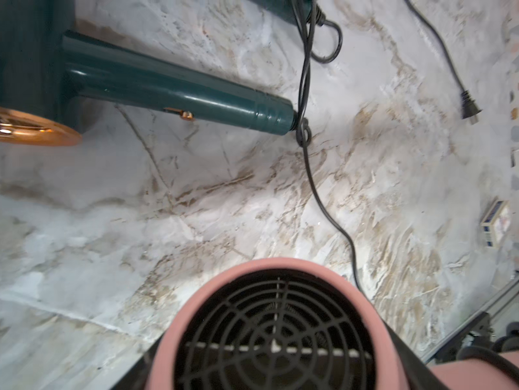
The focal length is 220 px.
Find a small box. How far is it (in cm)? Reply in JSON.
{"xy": [497, 220], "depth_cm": 46.2}
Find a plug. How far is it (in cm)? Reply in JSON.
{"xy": [471, 110], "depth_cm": 40.2}
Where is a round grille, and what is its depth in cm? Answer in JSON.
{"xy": [276, 332], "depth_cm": 7.1}
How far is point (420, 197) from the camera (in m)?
0.36
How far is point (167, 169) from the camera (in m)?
0.19
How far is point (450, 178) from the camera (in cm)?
40.1
